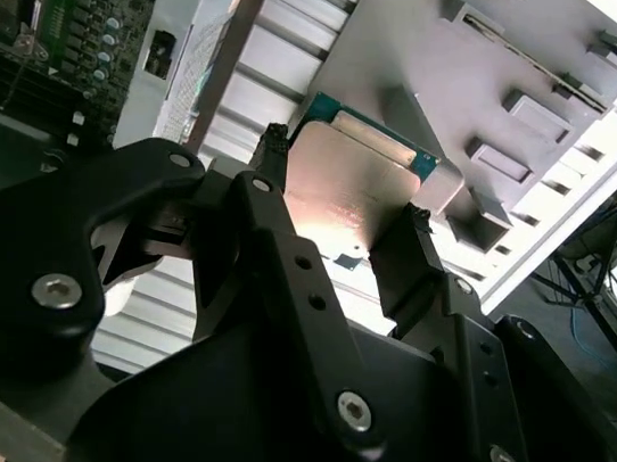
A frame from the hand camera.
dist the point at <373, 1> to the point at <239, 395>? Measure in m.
Roughly 0.326 m.

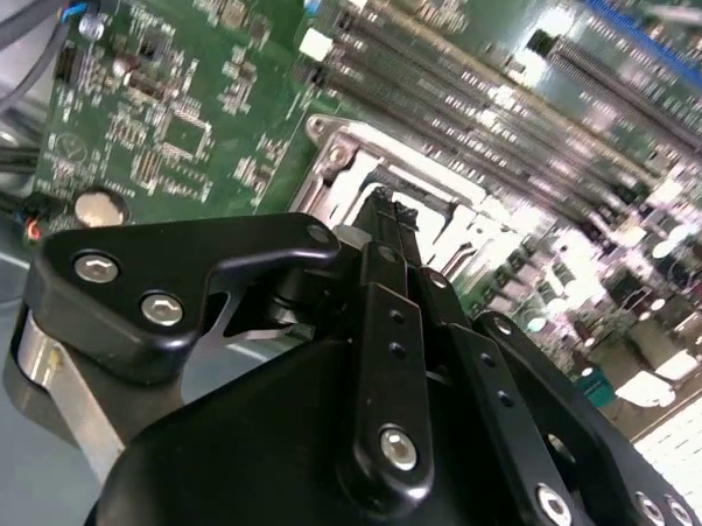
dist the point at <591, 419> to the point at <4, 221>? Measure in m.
Roughly 0.255 m.

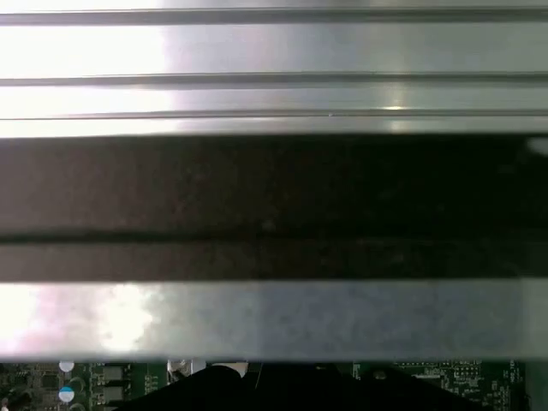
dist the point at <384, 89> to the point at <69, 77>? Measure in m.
Roughly 0.192 m.

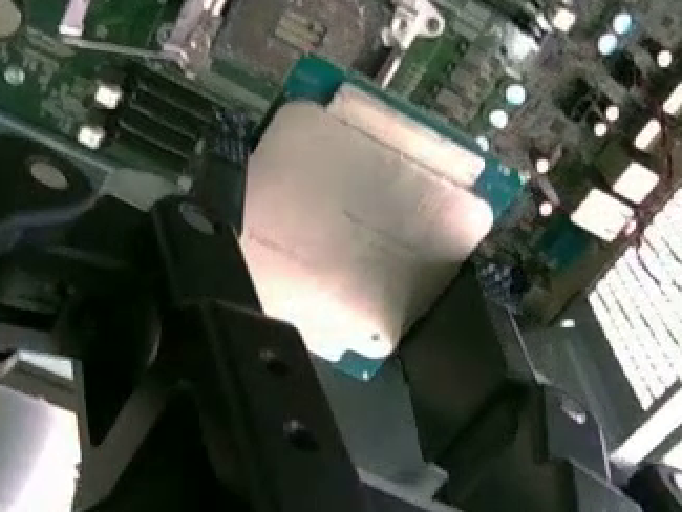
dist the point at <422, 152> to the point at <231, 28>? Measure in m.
Roughly 0.224 m.

